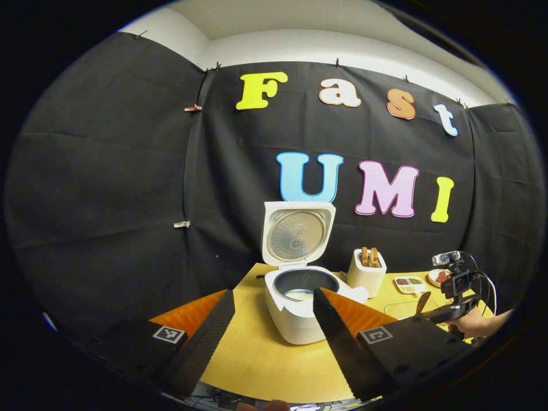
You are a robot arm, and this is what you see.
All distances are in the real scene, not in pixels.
The vector from the point at (220, 100) to the point at (135, 117) has a length of 52.3 cm.
Of the point at (220, 100) and the point at (222, 297), the lower depth value goes to the point at (222, 297).
The range from the camera to the point at (182, 122) is 81.6 cm.
A straight line from the point at (250, 149) to the point at (150, 193) would be 54.9 cm long.
From the lens, the point at (150, 193) is about 69.3 cm away.
